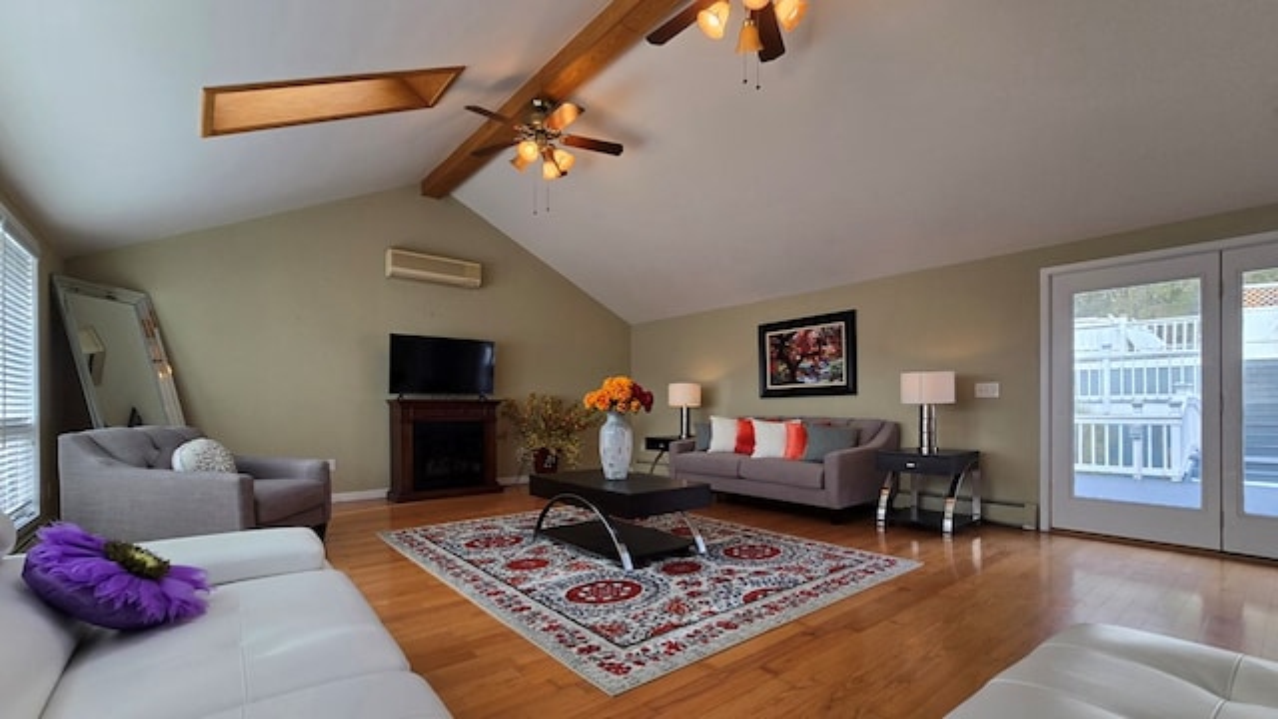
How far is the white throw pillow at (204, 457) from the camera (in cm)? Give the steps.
Edges: (171, 456), (234, 458)
Actual size ≈ 36.8 cm
Size in pixels = sqrt((234 - 171)^2 + (458 - 456)^2) = 63 px
Focal length ≈ 600 px
Depth = focal length * actual size / size in pixels = 600 * 36.8 / 63 = 350.5 cm
